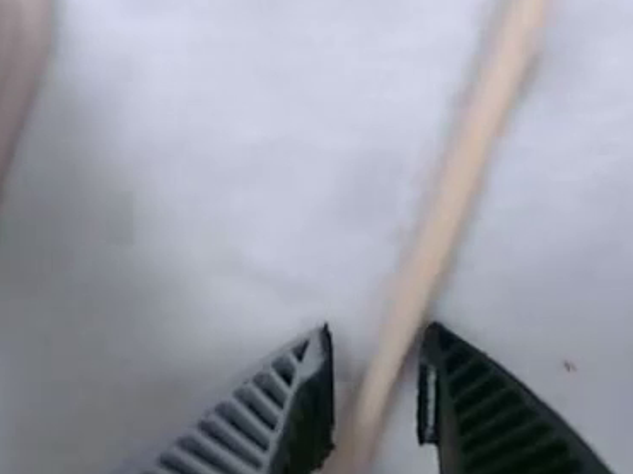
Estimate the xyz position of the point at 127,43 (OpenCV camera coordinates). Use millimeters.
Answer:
(-26, -27, 108)

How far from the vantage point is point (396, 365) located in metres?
0.13

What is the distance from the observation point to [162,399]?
0.13 m

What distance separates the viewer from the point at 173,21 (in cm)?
10.6

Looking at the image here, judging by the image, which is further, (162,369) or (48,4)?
(162,369)

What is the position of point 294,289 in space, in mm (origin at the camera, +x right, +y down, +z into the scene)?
(-3, 8, 123)

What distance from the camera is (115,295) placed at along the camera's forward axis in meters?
0.13

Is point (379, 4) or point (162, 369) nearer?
point (379, 4)

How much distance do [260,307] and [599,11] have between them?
0.220 feet

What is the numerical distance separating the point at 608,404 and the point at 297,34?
0.08m

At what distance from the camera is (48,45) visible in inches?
4.27

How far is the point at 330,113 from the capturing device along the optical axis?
0.361 ft

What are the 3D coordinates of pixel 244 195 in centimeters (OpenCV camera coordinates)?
(-1.1, -0.6, 11.7)

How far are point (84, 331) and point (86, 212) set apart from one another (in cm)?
2.2

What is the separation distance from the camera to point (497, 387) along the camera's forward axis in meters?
0.11

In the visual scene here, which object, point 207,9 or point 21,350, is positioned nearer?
point 207,9

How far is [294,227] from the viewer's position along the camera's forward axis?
119 millimetres

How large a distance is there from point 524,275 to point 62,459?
0.285 feet

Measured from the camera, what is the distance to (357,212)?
0.12 meters

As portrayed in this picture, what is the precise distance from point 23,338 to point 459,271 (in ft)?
0.23

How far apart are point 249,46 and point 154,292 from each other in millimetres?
43
